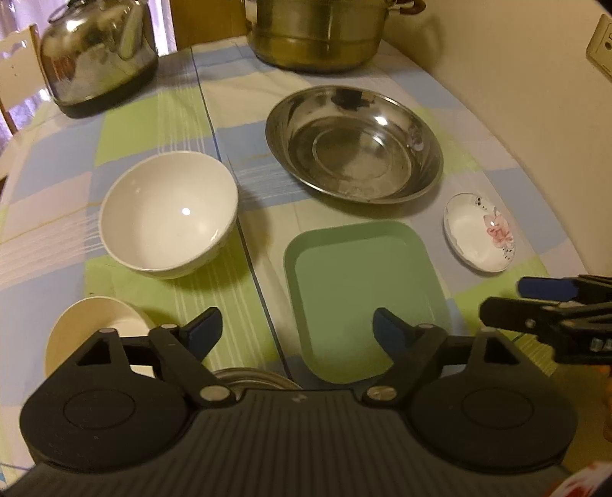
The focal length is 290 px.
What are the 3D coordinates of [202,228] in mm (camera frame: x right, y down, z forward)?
(-94, -15, 260)

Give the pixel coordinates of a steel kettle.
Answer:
(95,53)

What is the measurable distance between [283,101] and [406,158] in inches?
6.72

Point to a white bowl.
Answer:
(168, 218)

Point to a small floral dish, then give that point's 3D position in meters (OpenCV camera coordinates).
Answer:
(479, 233), at (0.213, -0.013, 0.294)

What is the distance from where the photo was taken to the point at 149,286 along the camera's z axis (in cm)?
23.4

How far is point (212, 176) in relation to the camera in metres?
0.244

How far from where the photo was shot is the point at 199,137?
34.0 centimetres

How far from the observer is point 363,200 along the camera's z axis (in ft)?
0.879

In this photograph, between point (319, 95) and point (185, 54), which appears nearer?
point (319, 95)

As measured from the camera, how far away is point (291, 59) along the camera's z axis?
40.1cm

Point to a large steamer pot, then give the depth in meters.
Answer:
(317, 34), 0.353 meters

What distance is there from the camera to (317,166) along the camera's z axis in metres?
0.316

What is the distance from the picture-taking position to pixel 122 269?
0.238m

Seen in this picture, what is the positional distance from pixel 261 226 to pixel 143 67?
1.263ft

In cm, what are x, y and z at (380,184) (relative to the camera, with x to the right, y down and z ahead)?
(9.1, -6.9, 31.7)

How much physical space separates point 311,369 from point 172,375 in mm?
168

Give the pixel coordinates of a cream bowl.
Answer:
(95,328)

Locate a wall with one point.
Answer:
(536,95)

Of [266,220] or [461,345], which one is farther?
[266,220]

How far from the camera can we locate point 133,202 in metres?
0.229

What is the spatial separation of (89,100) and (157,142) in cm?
19.1

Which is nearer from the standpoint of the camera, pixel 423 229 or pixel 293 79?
pixel 423 229
